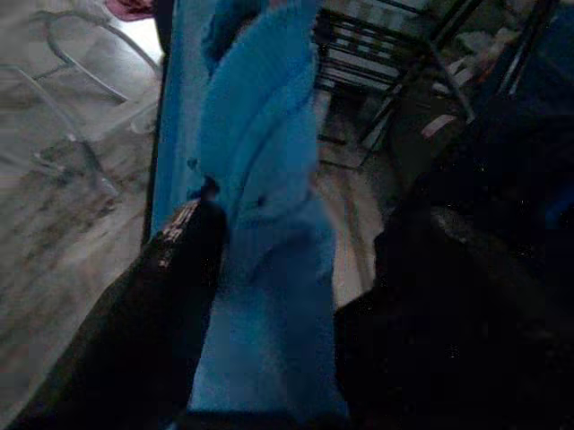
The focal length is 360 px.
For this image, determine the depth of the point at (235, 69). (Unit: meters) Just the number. 0.078
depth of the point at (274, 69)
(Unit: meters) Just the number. 0.077
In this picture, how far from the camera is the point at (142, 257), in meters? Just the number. 0.070
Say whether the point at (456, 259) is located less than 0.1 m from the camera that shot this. yes
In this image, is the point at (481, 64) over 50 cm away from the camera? yes
